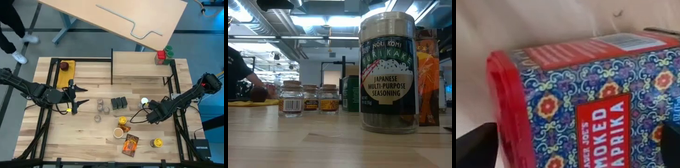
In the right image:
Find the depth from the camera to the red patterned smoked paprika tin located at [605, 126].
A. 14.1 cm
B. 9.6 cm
B
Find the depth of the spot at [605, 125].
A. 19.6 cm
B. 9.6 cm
B
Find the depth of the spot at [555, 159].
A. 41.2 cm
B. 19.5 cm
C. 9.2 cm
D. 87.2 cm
C
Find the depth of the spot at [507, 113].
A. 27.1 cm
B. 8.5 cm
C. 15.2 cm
B
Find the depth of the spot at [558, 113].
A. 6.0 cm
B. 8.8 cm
B
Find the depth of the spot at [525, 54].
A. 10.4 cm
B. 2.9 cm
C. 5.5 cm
A
